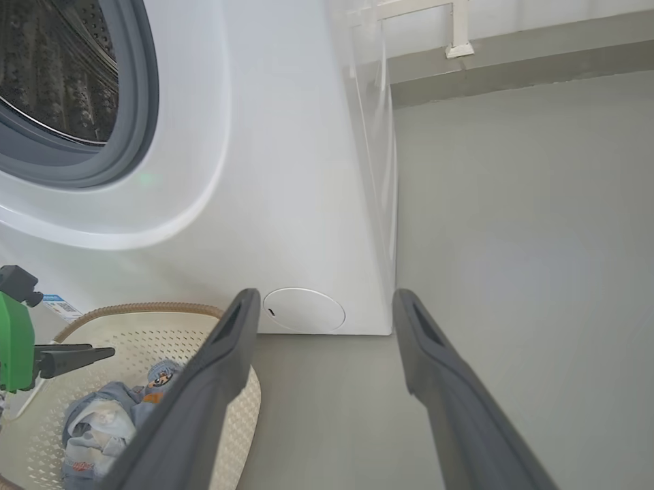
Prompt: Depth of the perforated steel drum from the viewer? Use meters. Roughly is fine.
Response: 0.46 m

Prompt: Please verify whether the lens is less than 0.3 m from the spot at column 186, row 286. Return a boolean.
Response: False

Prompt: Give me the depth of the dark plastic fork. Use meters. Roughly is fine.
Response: I can't answer that: there isn't a dark plastic fork in the photo.

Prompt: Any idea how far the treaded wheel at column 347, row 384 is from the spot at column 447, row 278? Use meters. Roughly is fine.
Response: I can't tell, because I don't see any treaded wheel.

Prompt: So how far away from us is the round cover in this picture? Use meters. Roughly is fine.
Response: 0.40 m

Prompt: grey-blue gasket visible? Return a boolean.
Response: True

